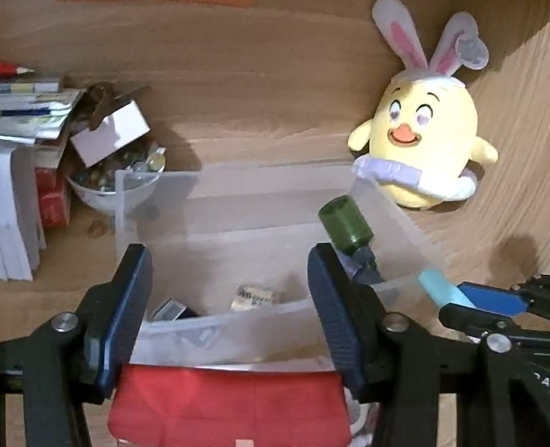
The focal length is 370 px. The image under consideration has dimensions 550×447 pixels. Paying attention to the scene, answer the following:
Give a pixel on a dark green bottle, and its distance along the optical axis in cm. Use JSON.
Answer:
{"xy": [344, 231], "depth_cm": 36.9}

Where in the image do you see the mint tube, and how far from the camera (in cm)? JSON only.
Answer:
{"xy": [439, 287], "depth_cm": 24.4}

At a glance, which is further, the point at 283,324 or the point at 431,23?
the point at 431,23

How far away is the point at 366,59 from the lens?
1.494 ft

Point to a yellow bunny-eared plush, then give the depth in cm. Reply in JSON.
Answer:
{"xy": [424, 151], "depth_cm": 41.1}

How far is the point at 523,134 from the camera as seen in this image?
1.275 feet

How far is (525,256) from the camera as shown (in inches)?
16.23

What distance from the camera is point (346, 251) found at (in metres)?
0.367

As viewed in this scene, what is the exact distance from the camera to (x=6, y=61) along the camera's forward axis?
27.5 centimetres

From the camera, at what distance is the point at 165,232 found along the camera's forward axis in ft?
1.180

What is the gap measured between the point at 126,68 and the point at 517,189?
512mm

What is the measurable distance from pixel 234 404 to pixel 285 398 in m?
0.012

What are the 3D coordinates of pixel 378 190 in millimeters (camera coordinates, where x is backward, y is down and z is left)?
(-372, -32, -109)

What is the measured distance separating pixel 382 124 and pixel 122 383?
45.3cm

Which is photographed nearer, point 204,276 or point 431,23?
point 204,276

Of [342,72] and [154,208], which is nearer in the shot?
[154,208]

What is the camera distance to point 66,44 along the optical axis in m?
0.296

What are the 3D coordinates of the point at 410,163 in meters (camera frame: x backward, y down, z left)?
(-0.421, -0.068, -0.167)

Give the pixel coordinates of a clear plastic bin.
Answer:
(395, 234)

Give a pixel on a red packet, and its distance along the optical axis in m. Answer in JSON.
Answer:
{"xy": [232, 408], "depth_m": 0.080}

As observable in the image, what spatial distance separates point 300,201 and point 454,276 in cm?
21.0

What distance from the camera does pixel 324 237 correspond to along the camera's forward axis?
1.347 ft
